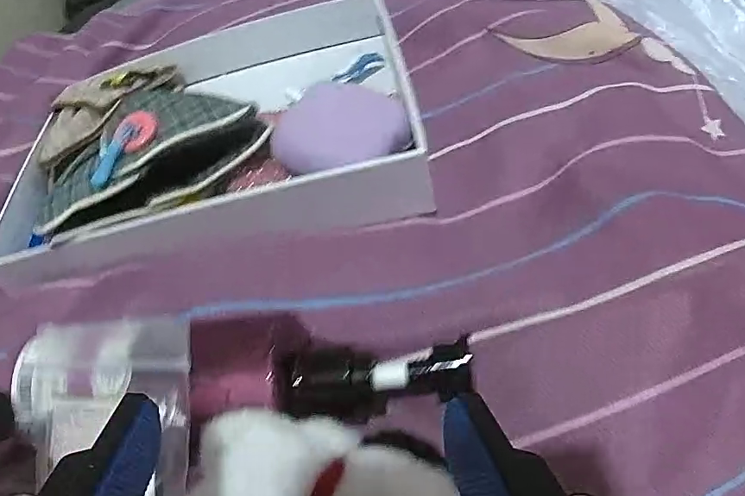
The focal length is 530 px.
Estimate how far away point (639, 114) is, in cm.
22.7
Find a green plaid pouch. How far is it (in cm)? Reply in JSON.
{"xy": [204, 137], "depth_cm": 24.4}
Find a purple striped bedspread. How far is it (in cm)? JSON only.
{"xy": [645, 285], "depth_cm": 16.4}
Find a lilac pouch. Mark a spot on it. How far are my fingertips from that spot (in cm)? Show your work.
Where the fingertips would meet: at (304, 410), depth ≈ 12.9 cm
Lilac pouch: at (338, 126), depth ≈ 25.0 cm
Forward = object depth - fingertip depth = 25.0 - 12.9 = 12.1 cm
Right of the fingertips ≈ 1.8 cm
Down from the fingertips ≈ -10.3 cm
Total distance = √(forward² + right² + down²) = √(12.1² + 1.8² + (-10.3)²) = 16.0 cm
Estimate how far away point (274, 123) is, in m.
0.26
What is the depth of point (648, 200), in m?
0.19
